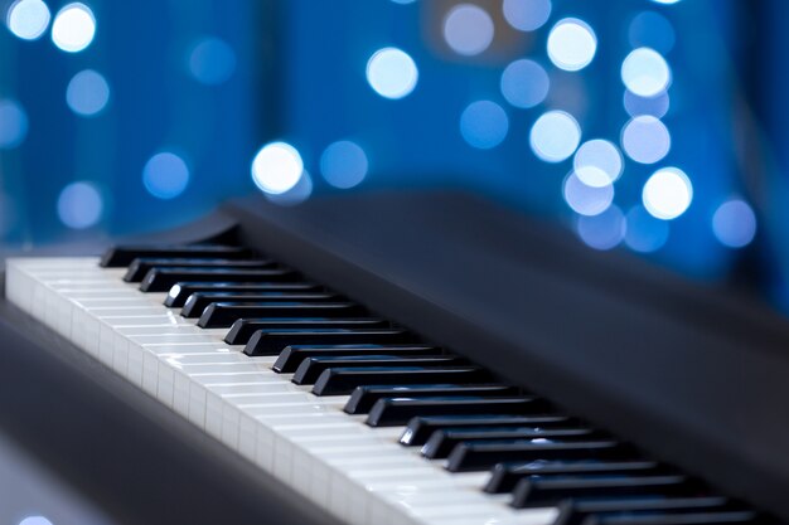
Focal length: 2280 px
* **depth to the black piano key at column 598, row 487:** 103 cm
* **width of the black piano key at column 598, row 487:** 1 cm
